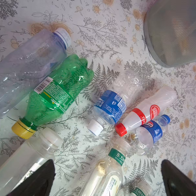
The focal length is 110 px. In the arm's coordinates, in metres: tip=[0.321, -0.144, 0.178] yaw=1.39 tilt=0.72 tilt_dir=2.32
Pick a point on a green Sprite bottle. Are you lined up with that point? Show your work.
Green Sprite bottle: at (58, 91)
Where the gripper would land if lowered vertically: (72, 134)
Error right in the image ~ -0.034 m
Error up in the image ~ 0.076 m
Image right, in the arm's axes = (cos(yaw), sin(yaw)) = (cos(1.39), sin(1.39)) = (0.180, 0.984)
Image up, in the arm's axes = (-sin(yaw), cos(yaw)) = (-0.984, 0.180)
Move = error right * image right + error up * image up = -0.034 * (0.180, 0.984) + 0.076 * (-0.984, 0.180) = (-0.081, -0.020) m
Target = tip + move = (0.321, -0.144) + (-0.081, -0.020) = (0.240, -0.164) m
Distance to move = sqrt((-0.081)**2 + (-0.020)**2) = 0.083 m
Lined up (within 0.02 m)? 0.083 >= 0.02, so no
